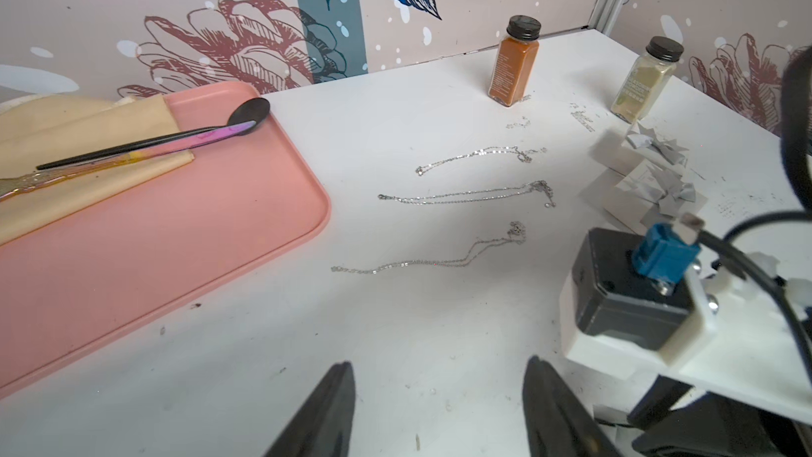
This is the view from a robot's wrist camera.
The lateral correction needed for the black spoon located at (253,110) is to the left.
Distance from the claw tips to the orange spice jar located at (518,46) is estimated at 41.8 centimetres.
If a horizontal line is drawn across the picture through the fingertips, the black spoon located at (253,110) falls above it.
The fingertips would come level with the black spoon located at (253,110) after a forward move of 32.3 centimetres.
